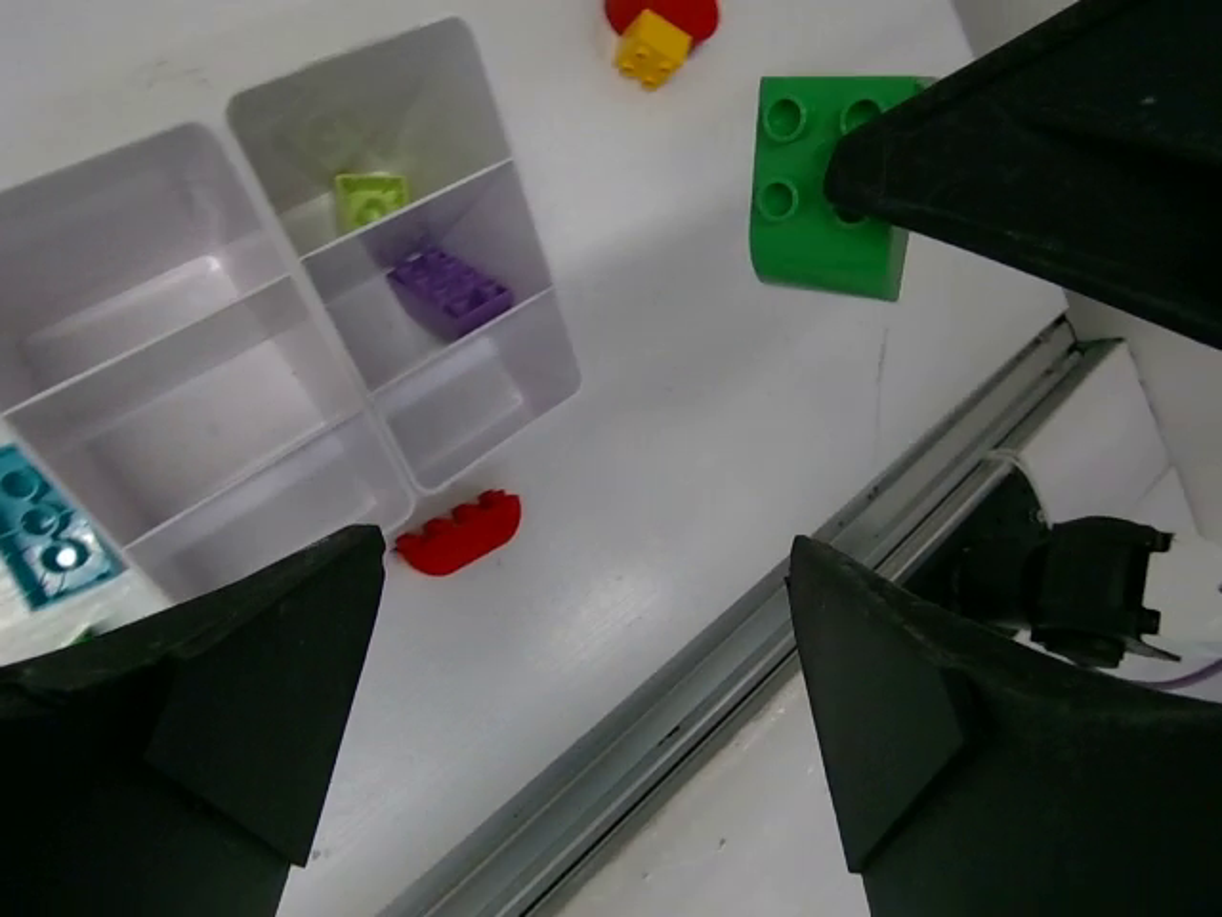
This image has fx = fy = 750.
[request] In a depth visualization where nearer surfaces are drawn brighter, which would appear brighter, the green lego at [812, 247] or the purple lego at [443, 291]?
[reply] The green lego
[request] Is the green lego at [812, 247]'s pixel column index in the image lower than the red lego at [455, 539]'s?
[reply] No
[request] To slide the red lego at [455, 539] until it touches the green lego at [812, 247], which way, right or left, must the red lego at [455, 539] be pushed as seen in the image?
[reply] Right
